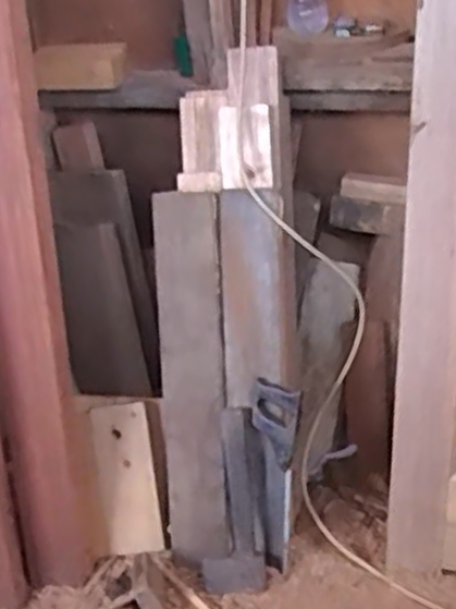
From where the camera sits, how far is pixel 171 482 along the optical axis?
1459 mm

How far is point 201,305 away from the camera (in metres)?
1.417

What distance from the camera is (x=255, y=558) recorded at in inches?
55.20

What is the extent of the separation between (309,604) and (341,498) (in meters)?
0.255

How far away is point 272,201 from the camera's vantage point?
137.9cm

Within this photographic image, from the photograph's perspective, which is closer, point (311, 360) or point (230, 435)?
point (230, 435)

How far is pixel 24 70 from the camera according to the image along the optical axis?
127.8cm

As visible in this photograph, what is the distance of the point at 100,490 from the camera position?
150.5 cm

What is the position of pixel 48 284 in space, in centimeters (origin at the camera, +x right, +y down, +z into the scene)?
(-29.8, -3.2, 137.2)

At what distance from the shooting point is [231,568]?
54.53 inches

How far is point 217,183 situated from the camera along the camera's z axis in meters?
1.402

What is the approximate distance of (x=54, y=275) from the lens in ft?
4.508

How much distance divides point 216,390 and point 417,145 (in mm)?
560

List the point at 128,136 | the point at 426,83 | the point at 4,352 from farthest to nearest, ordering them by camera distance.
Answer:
1. the point at 128,136
2. the point at 4,352
3. the point at 426,83

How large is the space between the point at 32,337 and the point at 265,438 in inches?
16.95

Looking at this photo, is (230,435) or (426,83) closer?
(426,83)

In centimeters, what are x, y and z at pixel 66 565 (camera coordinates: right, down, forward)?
(-28.8, 47.1, 145.7)

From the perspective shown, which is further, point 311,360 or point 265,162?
point 311,360

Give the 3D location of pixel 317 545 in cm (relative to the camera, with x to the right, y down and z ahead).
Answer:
(16.2, 43.6, 143.1)

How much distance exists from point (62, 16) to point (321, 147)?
1.809ft

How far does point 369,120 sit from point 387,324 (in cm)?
39.4

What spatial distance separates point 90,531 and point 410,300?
2.476 ft

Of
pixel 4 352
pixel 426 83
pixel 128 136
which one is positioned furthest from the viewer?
pixel 128 136
